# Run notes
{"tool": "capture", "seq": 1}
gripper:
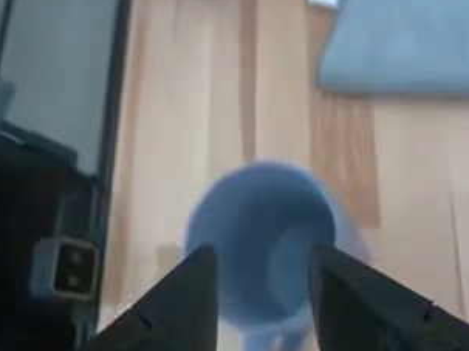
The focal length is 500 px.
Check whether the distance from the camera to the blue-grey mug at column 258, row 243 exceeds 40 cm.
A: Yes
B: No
B
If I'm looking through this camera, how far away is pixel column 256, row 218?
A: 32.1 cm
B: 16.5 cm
A
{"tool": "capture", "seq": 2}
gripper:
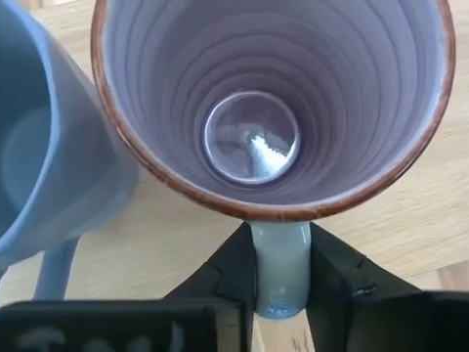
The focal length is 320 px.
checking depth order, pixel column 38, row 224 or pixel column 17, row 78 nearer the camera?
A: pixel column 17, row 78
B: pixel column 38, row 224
B
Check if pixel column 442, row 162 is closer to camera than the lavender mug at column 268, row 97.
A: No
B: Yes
A
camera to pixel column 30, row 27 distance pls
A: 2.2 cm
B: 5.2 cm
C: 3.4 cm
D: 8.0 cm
D
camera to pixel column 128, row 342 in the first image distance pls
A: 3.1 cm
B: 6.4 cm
B
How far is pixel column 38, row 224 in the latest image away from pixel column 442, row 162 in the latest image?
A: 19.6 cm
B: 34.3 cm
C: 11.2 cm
A
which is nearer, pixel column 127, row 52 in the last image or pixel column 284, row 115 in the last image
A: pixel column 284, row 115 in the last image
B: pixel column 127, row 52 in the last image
B
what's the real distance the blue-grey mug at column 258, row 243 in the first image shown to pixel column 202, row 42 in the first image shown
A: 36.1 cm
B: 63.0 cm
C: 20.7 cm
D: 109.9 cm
C
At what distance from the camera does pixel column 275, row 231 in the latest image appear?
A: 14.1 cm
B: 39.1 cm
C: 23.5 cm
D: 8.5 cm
D
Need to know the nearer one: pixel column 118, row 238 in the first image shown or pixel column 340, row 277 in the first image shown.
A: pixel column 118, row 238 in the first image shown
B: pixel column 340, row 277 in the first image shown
B
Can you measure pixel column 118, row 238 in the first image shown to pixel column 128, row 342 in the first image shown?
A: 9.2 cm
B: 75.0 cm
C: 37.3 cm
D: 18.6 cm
C
